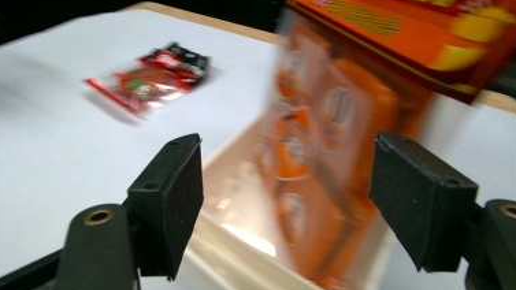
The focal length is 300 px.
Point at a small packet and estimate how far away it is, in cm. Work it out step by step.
Location: (169, 71)
Edge pixels: (110, 98), (206, 57)
Span in pixels = √((206 - 110)² + (98 - 57)²) = 104 px
Actual span ≈ 14.5 cm
Distance from the camera = focal length · actual span / span in pixels = 300 · 14.5 / 104 = 41.8 cm
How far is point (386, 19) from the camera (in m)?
0.14
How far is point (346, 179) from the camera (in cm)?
15.8
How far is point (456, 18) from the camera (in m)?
0.11
